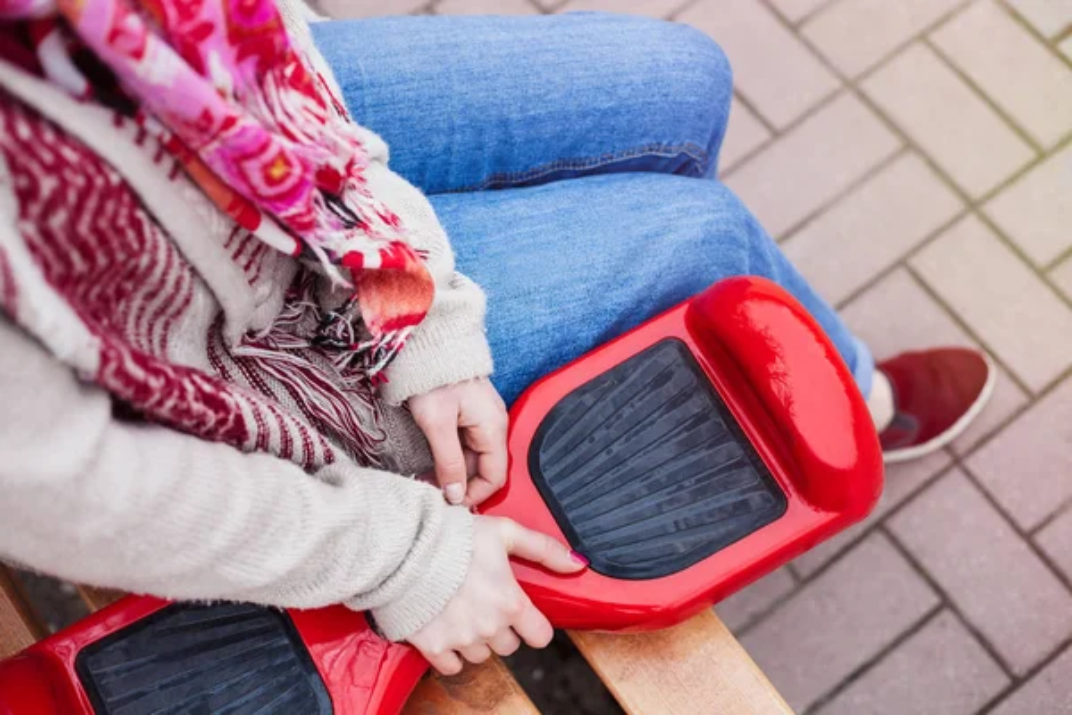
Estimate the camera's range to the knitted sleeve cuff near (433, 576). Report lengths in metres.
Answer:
0.867 m
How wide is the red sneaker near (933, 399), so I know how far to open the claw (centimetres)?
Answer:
10.1 cm
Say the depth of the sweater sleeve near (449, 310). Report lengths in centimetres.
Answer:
89.7 cm
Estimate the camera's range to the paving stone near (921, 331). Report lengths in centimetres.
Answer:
145.5 cm
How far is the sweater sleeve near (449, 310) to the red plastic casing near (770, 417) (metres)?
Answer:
0.230 m
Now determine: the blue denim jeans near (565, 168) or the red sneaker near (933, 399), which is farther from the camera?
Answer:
the red sneaker
